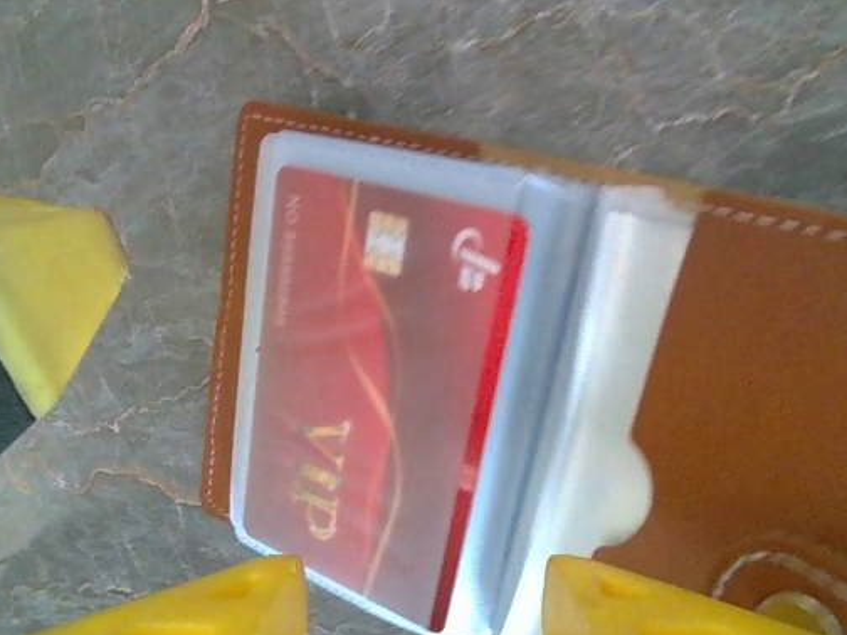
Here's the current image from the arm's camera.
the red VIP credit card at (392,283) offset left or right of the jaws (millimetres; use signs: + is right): -6
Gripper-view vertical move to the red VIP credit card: up
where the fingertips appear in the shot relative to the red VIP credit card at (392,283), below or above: below
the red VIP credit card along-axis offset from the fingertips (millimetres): 46
